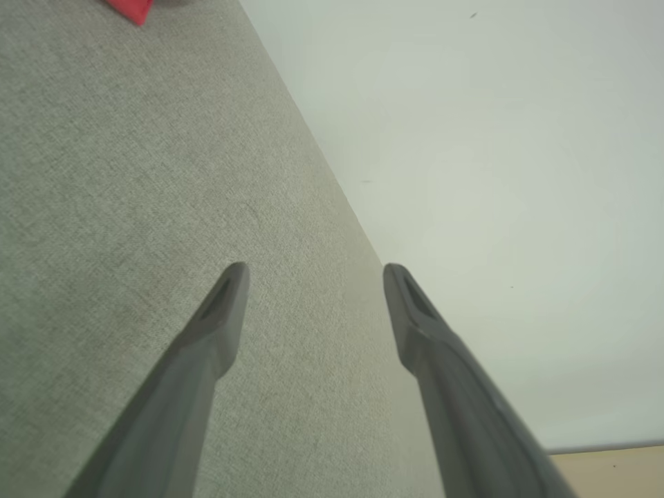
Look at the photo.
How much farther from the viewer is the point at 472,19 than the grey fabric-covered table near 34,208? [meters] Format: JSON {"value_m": 0.392}
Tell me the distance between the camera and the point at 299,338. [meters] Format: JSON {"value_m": 0.239}
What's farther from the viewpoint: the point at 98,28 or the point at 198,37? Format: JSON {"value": "point at 198,37"}
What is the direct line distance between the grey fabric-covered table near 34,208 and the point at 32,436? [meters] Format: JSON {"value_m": 0.081}
